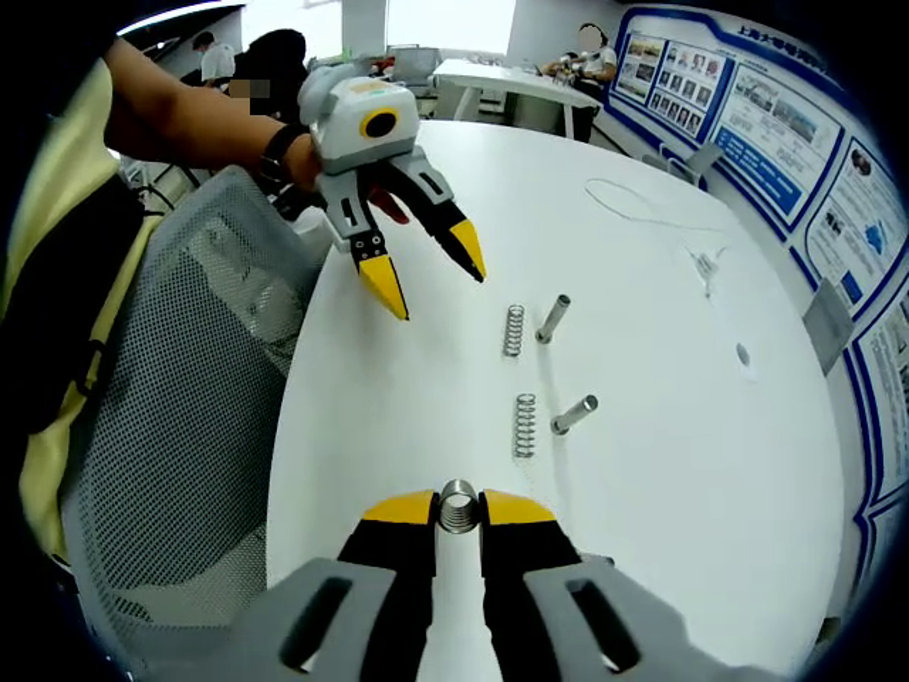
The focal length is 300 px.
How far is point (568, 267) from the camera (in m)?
0.342
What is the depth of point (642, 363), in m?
0.282
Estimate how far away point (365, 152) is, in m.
0.174
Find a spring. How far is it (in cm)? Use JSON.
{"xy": [526, 405], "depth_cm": 24.6}
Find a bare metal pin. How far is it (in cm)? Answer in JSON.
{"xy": [544, 334], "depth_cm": 27.4}
